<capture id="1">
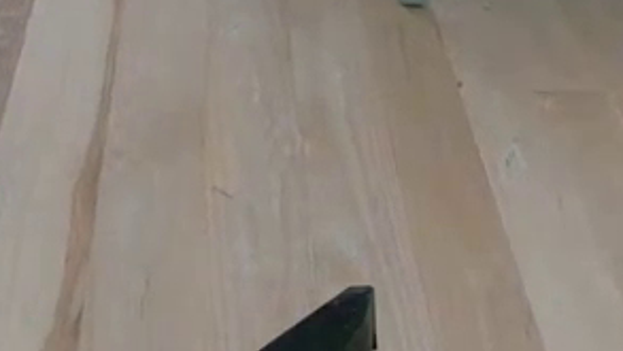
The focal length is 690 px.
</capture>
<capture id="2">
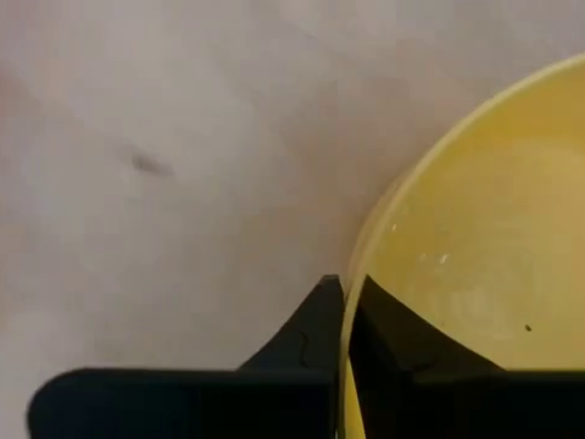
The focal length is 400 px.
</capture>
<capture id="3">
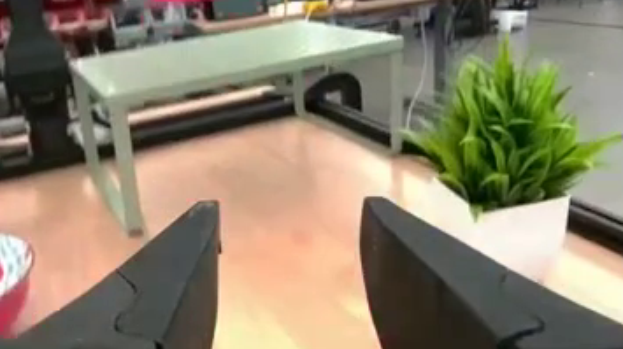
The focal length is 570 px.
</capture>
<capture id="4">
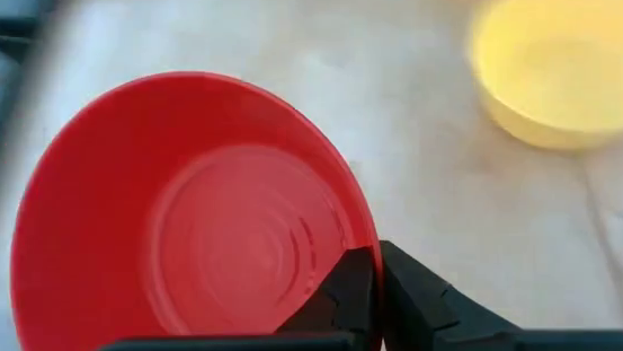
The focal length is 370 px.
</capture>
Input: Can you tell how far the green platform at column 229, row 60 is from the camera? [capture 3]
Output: The camera is separated from the green platform at column 229, row 60 by 562 millimetres.
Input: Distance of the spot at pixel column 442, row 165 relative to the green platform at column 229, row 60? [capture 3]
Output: Measured point to point, the green platform at column 229, row 60 and the spot at pixel column 442, row 165 are 255 millimetres apart.
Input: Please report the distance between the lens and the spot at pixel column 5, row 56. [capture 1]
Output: The spot at pixel column 5, row 56 appears at a camera distance of 388 millimetres.
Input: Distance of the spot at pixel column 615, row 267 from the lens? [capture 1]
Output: The depth of the spot at pixel column 615, row 267 is 311 millimetres.
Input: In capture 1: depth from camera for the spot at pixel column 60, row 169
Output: The estimated depth of the spot at pixel column 60, row 169 from the camera is 338 millimetres.
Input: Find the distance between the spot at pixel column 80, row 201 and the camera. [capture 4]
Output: The camera sees the spot at pixel column 80, row 201 at a depth of 135 millimetres.
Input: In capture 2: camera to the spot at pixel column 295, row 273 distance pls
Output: The range from the camera to the spot at pixel column 295, row 273 is 128 millimetres.
